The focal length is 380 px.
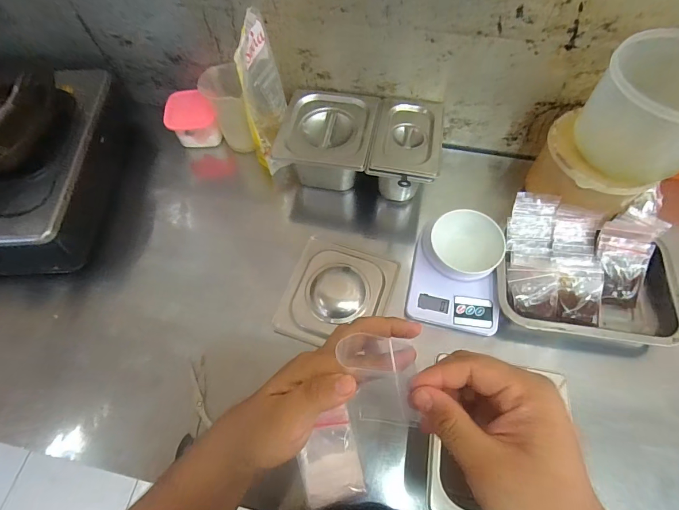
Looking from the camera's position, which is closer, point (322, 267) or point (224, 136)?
point (322, 267)

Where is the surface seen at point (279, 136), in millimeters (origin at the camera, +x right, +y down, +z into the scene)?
(-104, -203, 648)

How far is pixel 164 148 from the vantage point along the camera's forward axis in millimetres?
868

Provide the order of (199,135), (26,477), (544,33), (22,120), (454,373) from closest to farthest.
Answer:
1. (454,373)
2. (544,33)
3. (22,120)
4. (199,135)
5. (26,477)

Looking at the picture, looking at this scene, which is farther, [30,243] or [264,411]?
[30,243]

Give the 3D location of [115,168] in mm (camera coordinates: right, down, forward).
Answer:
(-418, -161, 703)

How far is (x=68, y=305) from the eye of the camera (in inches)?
24.59

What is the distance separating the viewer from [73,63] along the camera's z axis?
0.739m

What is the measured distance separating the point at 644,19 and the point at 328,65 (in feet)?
1.461

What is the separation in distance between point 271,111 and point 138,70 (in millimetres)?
350

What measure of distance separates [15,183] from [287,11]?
1.634 ft

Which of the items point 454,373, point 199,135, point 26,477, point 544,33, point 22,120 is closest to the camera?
point 454,373

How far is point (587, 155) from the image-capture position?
56.1 cm

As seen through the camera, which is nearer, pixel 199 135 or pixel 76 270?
pixel 76 270

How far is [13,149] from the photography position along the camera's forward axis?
56.5 cm

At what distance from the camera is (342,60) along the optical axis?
2.073ft

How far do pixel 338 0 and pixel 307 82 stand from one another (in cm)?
15.7

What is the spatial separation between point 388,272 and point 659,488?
44.4cm

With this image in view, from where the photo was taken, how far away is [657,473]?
0.482 meters

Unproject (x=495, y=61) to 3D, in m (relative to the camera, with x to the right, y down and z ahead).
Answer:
(0.242, -0.299, 0.584)

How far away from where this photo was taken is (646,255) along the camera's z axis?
570mm

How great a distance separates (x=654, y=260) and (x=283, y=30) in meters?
0.680

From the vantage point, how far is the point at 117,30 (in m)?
0.674
